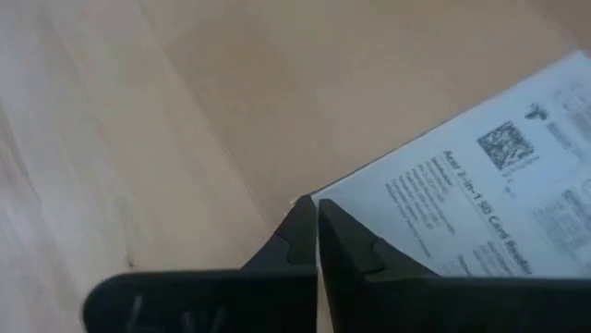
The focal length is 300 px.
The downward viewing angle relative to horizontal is 77 degrees.
